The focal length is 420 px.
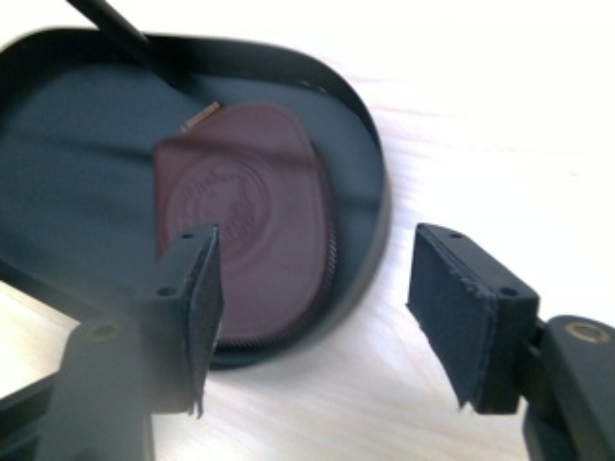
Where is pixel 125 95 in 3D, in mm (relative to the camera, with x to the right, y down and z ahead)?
(-114, -85, 254)

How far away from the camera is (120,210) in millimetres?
235

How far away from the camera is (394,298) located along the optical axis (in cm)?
18.1

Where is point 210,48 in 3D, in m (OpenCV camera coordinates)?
(-0.051, -0.095, 0.215)

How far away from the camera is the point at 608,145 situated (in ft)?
0.56

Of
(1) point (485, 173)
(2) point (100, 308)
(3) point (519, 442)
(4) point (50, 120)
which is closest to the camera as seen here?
(3) point (519, 442)

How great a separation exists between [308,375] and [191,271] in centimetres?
12.1

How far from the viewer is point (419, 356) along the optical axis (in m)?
0.17

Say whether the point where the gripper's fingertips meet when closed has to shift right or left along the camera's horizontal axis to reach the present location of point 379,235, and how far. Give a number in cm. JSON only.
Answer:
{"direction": "right", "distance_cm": 2.9}

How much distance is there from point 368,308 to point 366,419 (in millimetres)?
45

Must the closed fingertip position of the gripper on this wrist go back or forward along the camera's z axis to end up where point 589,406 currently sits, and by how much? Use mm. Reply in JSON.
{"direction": "back", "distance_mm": 57}

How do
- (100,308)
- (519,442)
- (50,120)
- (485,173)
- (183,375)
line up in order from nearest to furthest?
(183,375) < (519,442) < (485,173) < (100,308) < (50,120)

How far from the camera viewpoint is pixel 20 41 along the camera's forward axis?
25.6 cm

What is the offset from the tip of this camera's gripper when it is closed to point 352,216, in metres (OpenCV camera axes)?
(0.019, -0.013, 0.079)

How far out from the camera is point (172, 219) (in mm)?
194

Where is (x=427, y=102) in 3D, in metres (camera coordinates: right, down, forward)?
(0.055, -0.059, 0.197)

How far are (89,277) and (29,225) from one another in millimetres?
66

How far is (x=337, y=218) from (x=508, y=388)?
123mm

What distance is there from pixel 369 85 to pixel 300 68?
0.04m

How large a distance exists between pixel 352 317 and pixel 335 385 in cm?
2.9

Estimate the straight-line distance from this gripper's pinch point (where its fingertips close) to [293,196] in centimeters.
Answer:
6.8

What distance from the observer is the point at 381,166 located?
19.2cm

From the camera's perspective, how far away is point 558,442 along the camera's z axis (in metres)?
0.07

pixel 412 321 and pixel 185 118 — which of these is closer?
pixel 412 321

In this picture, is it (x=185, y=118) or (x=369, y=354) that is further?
(x=185, y=118)

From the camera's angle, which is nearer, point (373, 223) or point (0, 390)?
point (373, 223)

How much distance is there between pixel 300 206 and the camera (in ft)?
0.57
